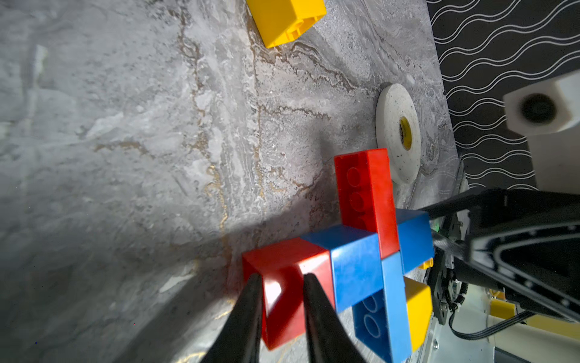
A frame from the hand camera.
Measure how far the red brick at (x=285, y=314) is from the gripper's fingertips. 1.0 cm
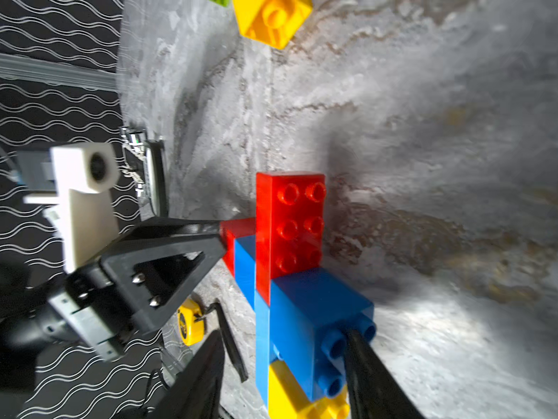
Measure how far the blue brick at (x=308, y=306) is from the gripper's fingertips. 1.6 cm
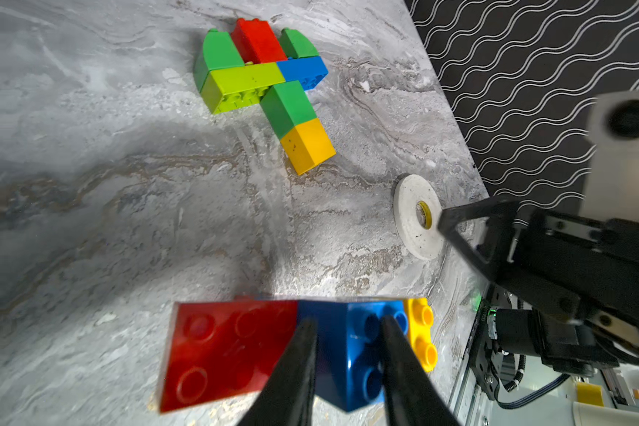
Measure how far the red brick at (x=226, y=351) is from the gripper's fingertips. 4.8 cm
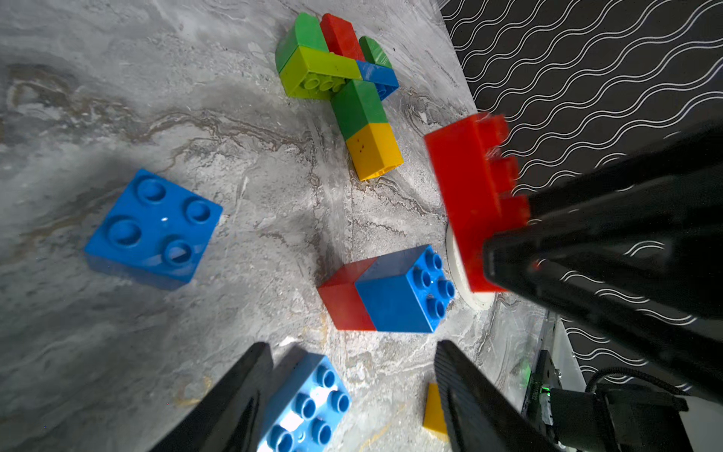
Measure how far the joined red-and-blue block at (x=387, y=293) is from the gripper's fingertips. 4.5 cm
